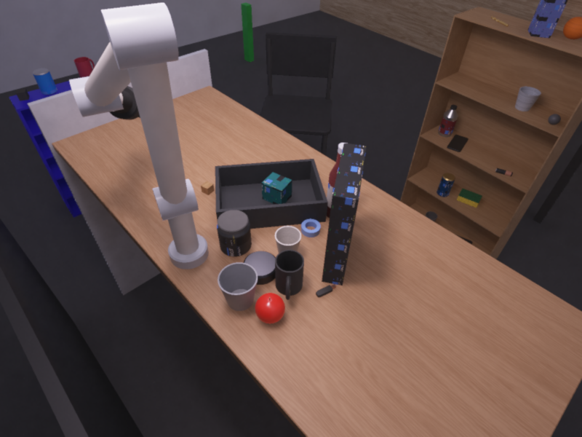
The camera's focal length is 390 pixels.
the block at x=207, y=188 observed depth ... 116.1 centimeters
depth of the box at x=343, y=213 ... 78.6 centimeters
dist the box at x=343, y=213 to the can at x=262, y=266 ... 27.0 centimeters
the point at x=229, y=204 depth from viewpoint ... 114.9 centimeters
